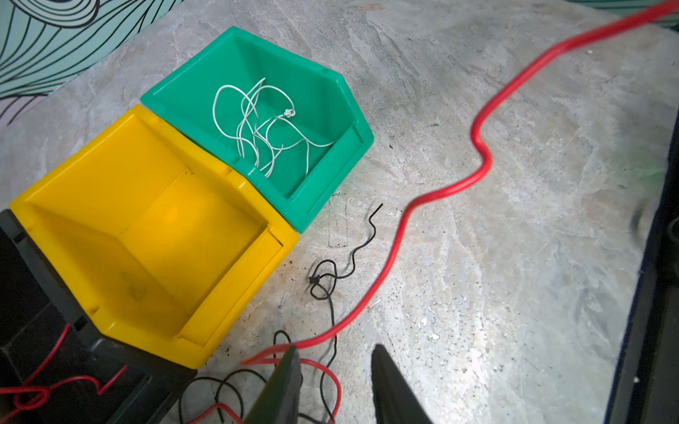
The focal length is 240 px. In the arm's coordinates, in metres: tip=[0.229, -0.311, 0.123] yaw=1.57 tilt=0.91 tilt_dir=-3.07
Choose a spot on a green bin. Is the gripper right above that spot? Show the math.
Green bin: at (323, 102)
Going straight down, the gripper lands at: (344, 346)
Gap right in the image ≈ -0.015 m
Gap up in the image ≈ 0.203 m
Image right, in the arm's axes = (cos(yaw), sin(yaw)) = (cos(1.57), sin(1.57)) = (0.001, 1.000)
Image up, in the arm's axes = (-sin(yaw), cos(yaw)) = (-1.000, 0.001)
Move = gap right × image right + gap up × image up = -0.015 × (0.001, 1.000) + 0.203 × (-1.000, 0.001) = (-0.203, -0.015) m
Target = tip + move = (0.229, -0.311) + (-0.203, -0.015) = (0.026, -0.326) m
Length of the move = √((-0.203)² + (-0.015)²) = 0.204 m
Lined up (within 0.02 m)? 0.204 ≥ 0.02, so no
